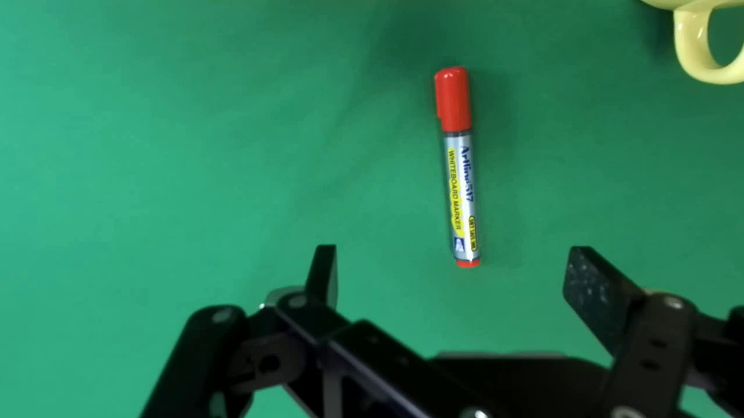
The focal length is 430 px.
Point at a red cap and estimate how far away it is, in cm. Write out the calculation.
Location: (450, 79)
Edges: (450, 68), (455, 131)
Size in the image = √((455 - 450)² + (131 - 68)²) = 63 px
Actual size ≈ 3.7 cm
Depth = focal length × actual size / size in the image = 430 × 3.7 / 63 = 25.3 cm
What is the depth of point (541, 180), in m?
0.28
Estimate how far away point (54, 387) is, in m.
0.35
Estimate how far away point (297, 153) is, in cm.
28.0
